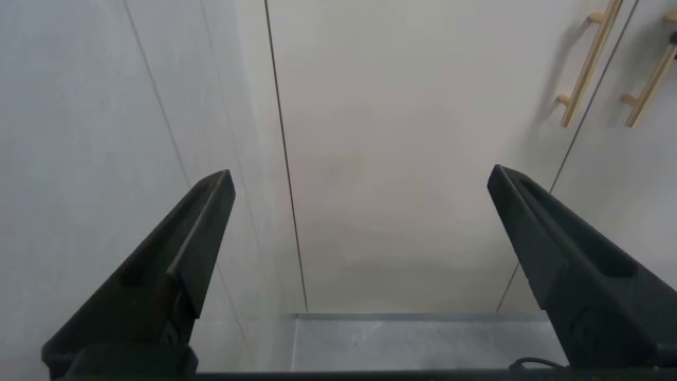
Does the point at (553, 65) lie beyond 1 metre of the camera? Answer yes or no.
Answer: No.
In this image, which is closer: the point at (398, 141) or the point at (273, 32)?
Answer: The point at (273, 32).
For this image, determine the depth of the point at (427, 325). In metres, please.
Answer: 0.859 metres.
Report the depth value at the point at (398, 122). In metres, please.
Answer: 0.531 metres.
Can you tell how far the point at (487, 89) is from the camera (metres)?
Answer: 0.497 metres.
